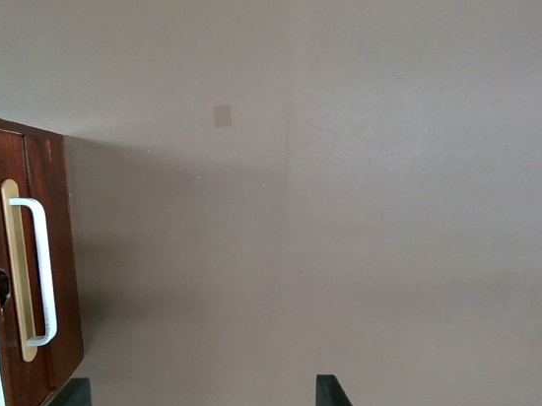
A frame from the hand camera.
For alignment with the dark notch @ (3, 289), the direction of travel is left.
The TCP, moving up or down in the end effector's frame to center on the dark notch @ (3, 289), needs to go 3.6 centimetres down.
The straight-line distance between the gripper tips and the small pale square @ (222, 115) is 43.7 centimetres.
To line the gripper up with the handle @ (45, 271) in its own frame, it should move 19.2 centimetres left and 2.4 centimetres down.
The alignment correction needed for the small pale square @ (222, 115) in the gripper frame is 0.4 centimetres right and 16.5 centimetres up.
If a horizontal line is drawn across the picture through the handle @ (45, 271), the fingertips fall below it.
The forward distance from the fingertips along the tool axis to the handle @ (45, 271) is 26.3 centimetres.
